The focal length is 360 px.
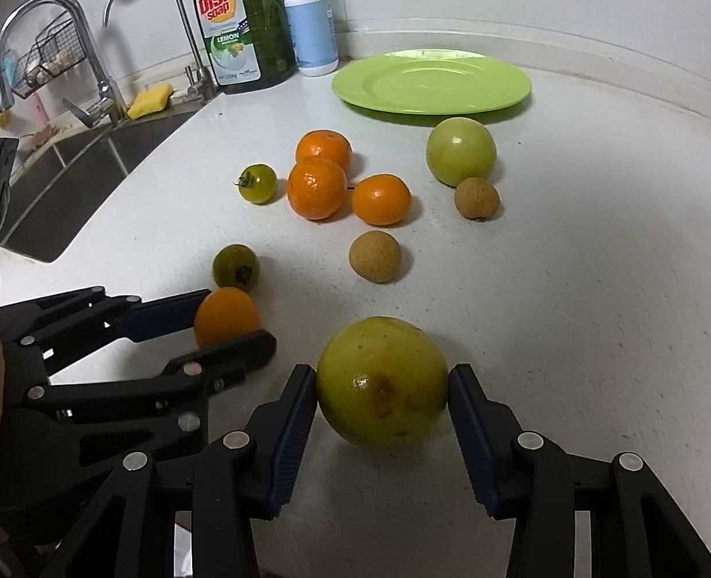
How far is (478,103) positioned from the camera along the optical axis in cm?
30.2

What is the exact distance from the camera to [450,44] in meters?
0.405

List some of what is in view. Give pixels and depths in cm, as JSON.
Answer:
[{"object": "yellow-green fruit", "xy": [381, 380], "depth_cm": 10.4}]

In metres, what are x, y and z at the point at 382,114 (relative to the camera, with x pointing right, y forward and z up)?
(0.025, 0.326, 0.174)

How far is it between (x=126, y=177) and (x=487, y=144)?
0.388 metres

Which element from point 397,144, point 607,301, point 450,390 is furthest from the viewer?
point 397,144

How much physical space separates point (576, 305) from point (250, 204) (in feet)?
0.763

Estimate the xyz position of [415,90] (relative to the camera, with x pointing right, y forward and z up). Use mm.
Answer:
(63, 345, 217)

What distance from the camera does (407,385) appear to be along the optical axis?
104mm

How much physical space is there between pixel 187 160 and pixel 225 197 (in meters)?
0.114

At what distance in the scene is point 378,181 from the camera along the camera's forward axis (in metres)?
0.208

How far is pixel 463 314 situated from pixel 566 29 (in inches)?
18.36

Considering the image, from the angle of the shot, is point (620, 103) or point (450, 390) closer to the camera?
point (450, 390)

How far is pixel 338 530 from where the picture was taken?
0.122m

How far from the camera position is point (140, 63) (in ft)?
1.809

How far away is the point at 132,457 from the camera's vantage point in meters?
0.068

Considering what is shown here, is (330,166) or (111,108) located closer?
(330,166)

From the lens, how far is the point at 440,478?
130 mm
